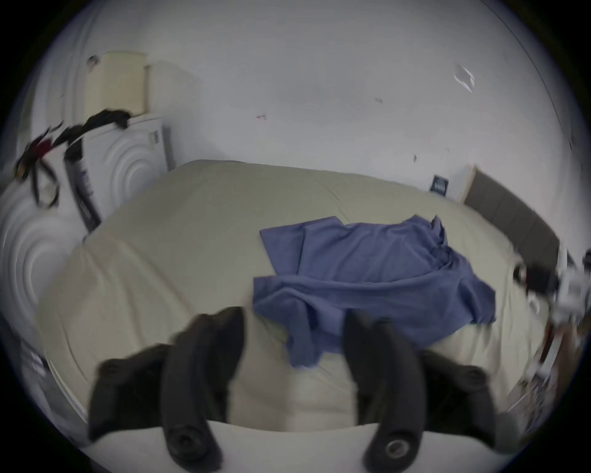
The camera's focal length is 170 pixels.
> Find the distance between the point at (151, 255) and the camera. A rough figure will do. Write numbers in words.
Twenty-nine centimetres
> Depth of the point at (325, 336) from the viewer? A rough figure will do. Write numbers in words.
Twenty-three centimetres
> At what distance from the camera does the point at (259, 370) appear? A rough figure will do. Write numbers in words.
Eighteen centimetres
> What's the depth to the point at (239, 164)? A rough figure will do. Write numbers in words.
Eighty-four centimetres
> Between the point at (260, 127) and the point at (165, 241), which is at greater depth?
The point at (260, 127)
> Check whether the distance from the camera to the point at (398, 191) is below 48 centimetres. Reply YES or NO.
NO
